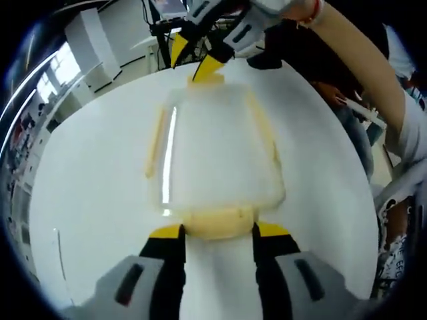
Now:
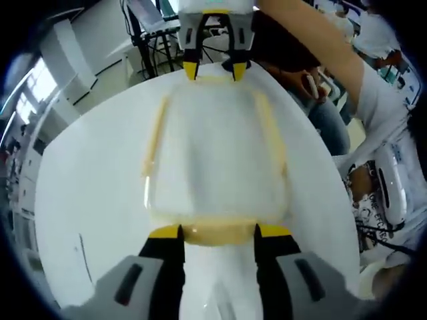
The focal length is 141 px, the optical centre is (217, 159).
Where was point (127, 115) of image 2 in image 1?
[124, 108]
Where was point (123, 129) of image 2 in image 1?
[116, 124]
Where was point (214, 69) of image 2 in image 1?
[236, 64]
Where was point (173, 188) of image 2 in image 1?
[149, 217]
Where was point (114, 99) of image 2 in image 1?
[119, 89]
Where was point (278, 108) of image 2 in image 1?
[315, 120]
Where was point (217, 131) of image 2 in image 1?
[227, 143]
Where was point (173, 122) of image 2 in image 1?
[170, 122]
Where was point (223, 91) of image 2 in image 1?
[245, 89]
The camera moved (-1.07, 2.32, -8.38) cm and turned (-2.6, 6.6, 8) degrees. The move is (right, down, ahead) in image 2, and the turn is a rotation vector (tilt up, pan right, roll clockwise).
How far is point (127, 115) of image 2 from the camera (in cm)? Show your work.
Match in image 1: (124, 108)
Lens distortion: too large to triangulate
Estimated depth ≈ 29.7 cm
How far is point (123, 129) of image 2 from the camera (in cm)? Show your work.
Match in image 1: (116, 124)
Lens distortion: too large to triangulate
Estimated depth ≈ 27.7 cm
